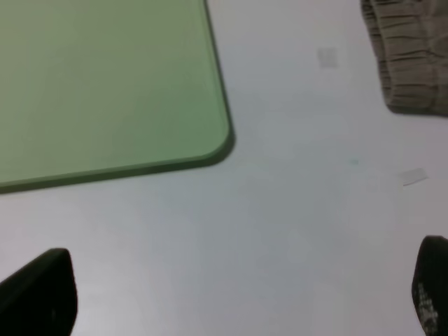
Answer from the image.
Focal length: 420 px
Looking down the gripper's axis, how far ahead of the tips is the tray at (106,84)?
0.339 metres

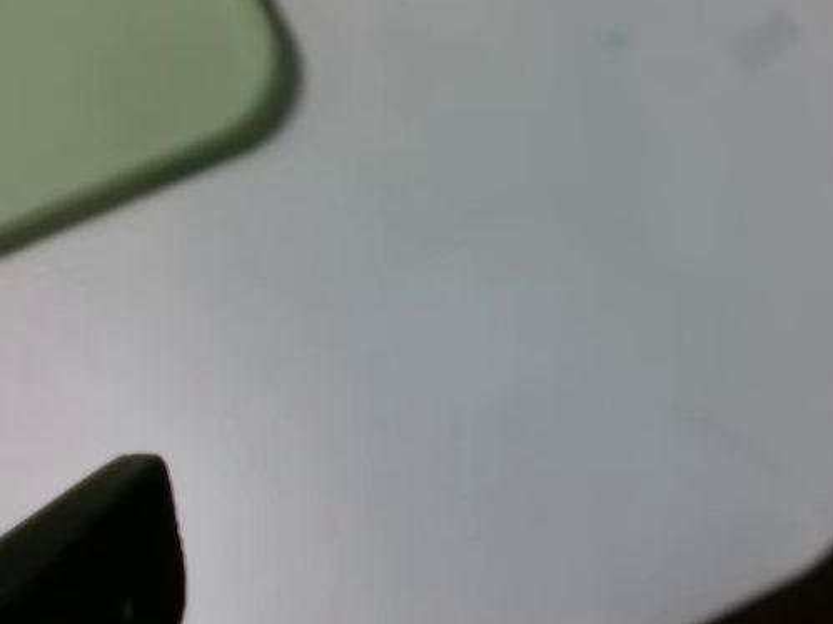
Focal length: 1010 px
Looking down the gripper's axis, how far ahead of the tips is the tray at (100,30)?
0.249 metres

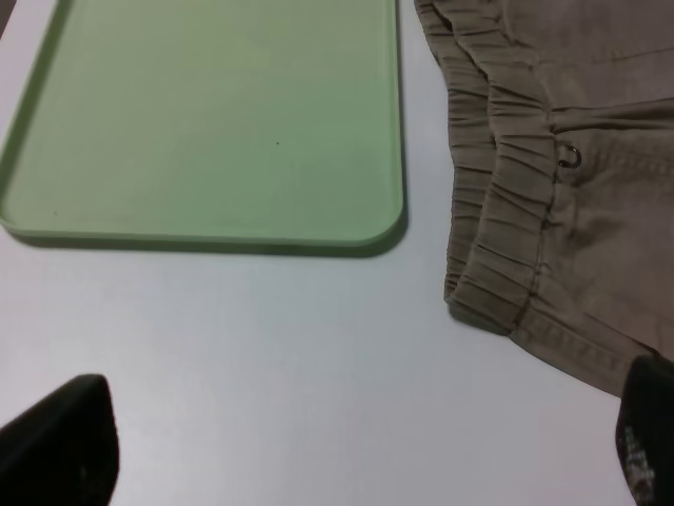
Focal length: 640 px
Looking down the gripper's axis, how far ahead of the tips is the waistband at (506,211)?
0.271 metres

